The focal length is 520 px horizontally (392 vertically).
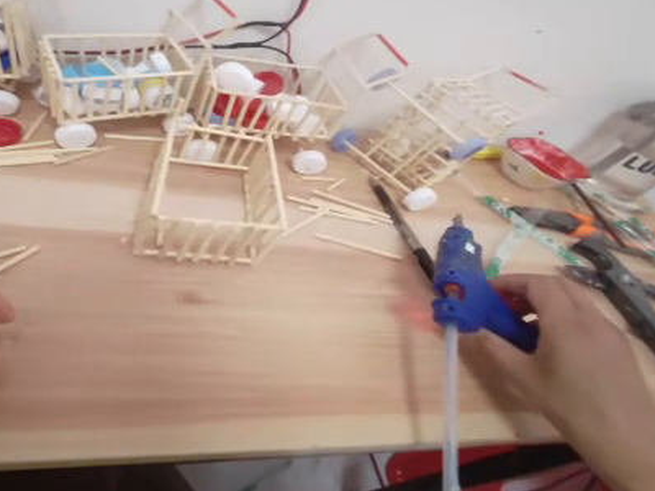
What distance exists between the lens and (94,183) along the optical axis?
37.1cm

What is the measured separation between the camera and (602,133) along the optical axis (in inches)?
26.45

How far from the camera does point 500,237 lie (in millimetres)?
530

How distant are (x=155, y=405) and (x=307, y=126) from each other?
0.305 metres

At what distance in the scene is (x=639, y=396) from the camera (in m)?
0.336

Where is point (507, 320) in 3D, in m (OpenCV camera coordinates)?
(0.112, 0.058, 0.379)

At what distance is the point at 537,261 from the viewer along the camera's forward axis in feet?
1.712

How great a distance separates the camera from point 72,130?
374 mm

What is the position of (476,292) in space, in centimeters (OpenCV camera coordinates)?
(9.4, 3.5, 37.7)

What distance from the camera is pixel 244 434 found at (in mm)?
316

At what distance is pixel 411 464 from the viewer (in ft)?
3.664

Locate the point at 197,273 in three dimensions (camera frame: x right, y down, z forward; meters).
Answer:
(-0.089, 0.024, 0.360)

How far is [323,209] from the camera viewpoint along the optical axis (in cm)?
45.8
